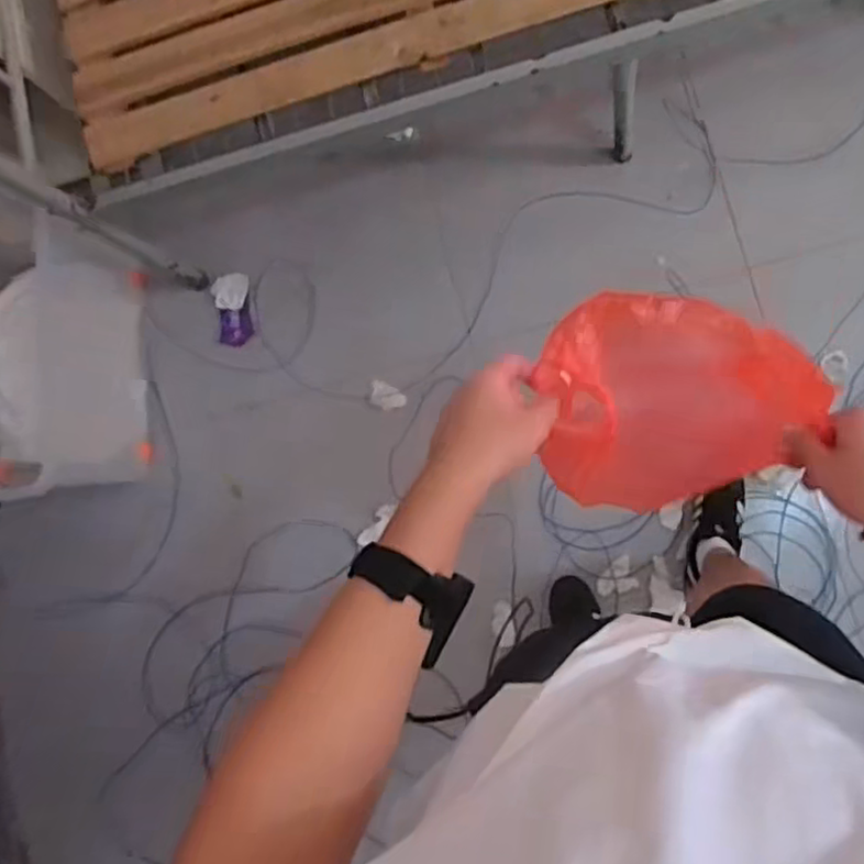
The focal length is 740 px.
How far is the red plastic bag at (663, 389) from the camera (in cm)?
62.0
